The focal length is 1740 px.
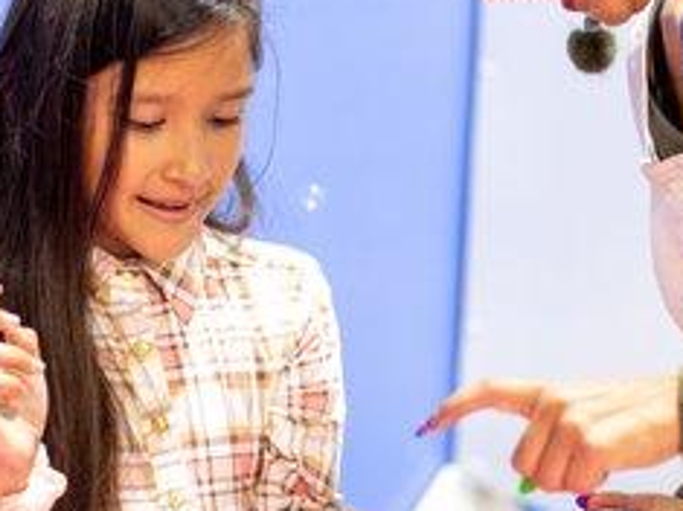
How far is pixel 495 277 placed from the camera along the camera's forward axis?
3.63 meters

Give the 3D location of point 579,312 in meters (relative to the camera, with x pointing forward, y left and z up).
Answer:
(3.55, -0.49, -0.12)

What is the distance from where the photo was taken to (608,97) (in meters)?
3.42

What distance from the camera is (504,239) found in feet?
11.9

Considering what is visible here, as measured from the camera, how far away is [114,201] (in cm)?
144

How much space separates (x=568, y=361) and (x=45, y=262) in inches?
90.2

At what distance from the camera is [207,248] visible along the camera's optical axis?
1598mm

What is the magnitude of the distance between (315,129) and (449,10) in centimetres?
41

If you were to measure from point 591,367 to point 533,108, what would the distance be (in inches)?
21.3

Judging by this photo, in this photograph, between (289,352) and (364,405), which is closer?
(289,352)

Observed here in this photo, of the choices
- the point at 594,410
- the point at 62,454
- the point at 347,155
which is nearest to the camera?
the point at 594,410

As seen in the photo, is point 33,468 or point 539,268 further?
point 539,268

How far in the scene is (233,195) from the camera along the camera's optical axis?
1.89 meters

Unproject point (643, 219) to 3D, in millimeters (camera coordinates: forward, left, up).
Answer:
(3395, -589, 71)

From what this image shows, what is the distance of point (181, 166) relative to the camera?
55.6 inches

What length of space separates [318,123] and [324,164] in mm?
82

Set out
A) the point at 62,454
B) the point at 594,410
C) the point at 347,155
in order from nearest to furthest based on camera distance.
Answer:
the point at 594,410, the point at 62,454, the point at 347,155

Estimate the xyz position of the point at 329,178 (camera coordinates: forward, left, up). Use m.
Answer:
(3.39, 0.02, 0.15)

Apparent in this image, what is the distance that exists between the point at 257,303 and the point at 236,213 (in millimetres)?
228

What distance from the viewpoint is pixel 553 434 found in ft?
3.69

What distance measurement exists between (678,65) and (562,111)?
6.99 ft

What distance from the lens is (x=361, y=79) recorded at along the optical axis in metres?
3.41

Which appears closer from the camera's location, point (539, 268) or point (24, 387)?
point (24, 387)
